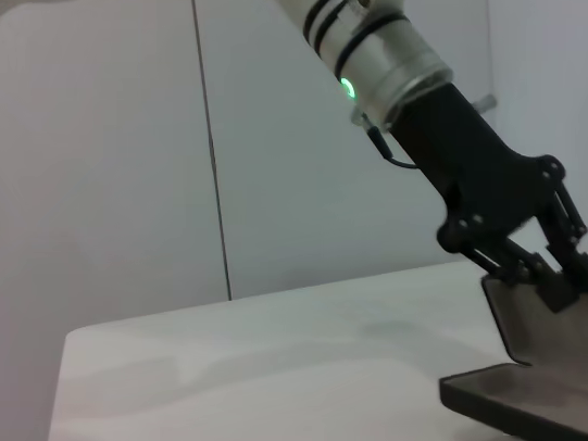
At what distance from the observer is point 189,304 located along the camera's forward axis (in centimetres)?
90.4

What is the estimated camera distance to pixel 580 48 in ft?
2.50

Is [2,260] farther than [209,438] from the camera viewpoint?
Yes

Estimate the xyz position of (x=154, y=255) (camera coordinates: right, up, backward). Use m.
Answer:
(-0.184, -0.047, -0.881)

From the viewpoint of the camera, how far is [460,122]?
15.79 inches

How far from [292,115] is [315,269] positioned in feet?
0.72

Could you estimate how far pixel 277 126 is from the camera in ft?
2.90

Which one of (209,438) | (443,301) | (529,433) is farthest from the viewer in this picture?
(443,301)

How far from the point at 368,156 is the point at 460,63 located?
0.19 metres

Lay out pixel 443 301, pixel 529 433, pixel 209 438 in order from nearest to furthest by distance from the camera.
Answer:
pixel 529 433 < pixel 209 438 < pixel 443 301

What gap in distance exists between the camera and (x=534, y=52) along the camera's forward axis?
84.5 centimetres

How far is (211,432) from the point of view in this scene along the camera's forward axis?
1.601 feet

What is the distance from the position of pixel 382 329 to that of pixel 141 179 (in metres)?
0.38

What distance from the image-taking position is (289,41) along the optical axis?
2.844 feet

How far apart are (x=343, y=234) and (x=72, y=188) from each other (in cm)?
36.5

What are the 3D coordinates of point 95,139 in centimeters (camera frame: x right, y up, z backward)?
(-24.8, 10.2, -83.7)

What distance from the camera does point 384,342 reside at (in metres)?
0.64

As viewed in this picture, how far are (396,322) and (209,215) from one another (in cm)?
31.1

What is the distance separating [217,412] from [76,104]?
18.40 inches

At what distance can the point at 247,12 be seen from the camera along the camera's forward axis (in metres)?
0.85

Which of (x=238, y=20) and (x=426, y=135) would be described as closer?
(x=426, y=135)

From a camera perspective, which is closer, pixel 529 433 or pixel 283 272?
pixel 529 433

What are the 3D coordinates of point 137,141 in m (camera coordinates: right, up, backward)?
(-0.199, 0.101, -0.849)
